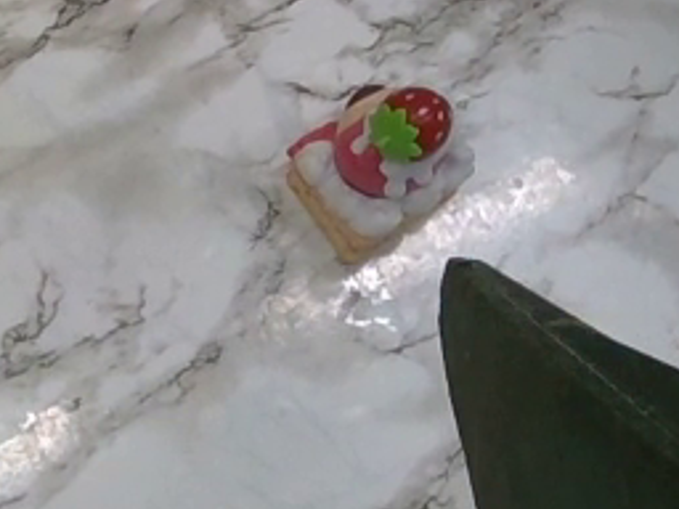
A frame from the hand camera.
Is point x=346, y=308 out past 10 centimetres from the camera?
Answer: Yes.
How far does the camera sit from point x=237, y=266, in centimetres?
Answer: That's 34.6 centimetres.
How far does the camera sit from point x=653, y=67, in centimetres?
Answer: Around 39.3 centimetres.
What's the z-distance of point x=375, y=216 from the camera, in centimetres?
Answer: The camera is 32.7 centimetres from point x=375, y=216.
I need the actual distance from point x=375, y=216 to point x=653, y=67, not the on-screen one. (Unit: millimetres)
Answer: Estimated: 135 millimetres.
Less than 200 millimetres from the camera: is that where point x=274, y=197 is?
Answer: No.
